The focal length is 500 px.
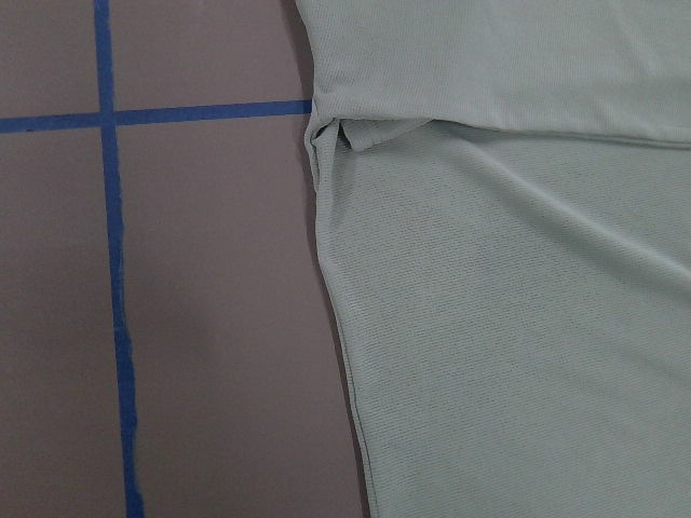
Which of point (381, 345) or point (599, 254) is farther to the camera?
point (599, 254)

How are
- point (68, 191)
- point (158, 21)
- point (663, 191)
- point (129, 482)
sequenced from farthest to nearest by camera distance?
point (663, 191), point (158, 21), point (68, 191), point (129, 482)

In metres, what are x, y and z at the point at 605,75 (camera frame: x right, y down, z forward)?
(0.197, -0.143, 0.382)

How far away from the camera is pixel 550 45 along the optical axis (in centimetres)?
38.0

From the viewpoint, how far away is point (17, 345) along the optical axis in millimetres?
296

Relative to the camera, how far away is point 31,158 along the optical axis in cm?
31.4

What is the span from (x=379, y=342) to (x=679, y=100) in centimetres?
30.3

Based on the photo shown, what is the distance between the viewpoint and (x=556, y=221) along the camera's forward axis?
35.2 centimetres

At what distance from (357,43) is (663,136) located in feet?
0.788

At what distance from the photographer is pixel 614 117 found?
37.6 cm

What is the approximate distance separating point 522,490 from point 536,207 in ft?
0.620

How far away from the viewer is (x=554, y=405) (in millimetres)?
334

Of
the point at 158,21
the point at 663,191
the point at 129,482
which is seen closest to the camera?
the point at 129,482

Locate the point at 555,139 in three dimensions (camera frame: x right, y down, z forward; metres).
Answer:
(0.153, -0.089, 0.366)

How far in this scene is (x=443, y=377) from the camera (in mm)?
328

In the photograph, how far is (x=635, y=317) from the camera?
350 millimetres

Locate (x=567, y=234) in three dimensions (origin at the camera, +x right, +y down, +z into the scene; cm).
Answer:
(15.5, -1.9, 35.3)

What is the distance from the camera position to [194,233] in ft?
1.053

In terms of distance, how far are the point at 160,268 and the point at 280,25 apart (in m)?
0.188

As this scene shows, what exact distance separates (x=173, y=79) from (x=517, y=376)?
303 mm

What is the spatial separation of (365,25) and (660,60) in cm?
23.5

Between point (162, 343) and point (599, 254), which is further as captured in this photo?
point (599, 254)

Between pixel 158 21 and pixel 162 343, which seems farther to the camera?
pixel 158 21
